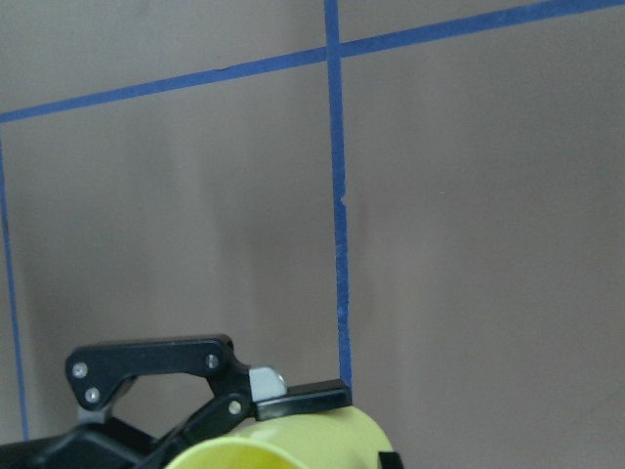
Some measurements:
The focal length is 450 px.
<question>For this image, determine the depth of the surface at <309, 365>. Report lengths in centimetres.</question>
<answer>34.9 centimetres</answer>
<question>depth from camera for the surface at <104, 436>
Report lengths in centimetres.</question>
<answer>18.0 centimetres</answer>
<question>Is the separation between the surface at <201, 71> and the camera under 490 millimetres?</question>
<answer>yes</answer>
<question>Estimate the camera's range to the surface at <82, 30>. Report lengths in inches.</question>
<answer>16.6 inches</answer>
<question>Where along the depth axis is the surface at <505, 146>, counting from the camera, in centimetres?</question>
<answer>27.8 centimetres</answer>
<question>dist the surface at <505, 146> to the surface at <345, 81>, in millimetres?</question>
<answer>117 millimetres</answer>
